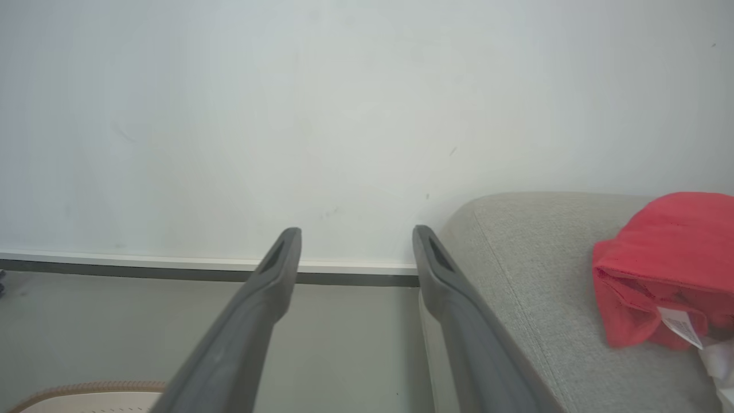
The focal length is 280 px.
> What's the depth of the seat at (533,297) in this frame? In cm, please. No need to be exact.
25
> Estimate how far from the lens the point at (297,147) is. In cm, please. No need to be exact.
46
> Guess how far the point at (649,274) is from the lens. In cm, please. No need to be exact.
17
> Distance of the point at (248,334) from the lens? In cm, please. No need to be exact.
7
